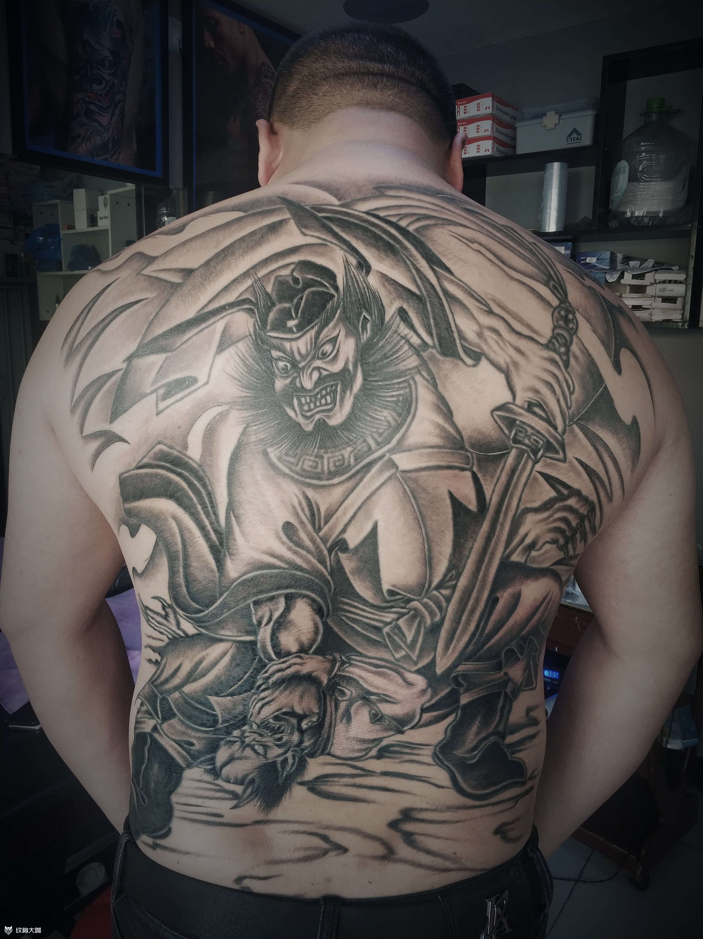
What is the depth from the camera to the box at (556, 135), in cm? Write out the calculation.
Edge pixels: (516, 135), (594, 125)
Actual size across the view ≈ 22.8 cm
Apparent size = √((594 - 516)² + (135 - 125)²) = 79 px
Focal length ≈ 730 px
Depth = focal length × actual size / apparent size = 730 × 22.8 / 79 = 210.7 cm
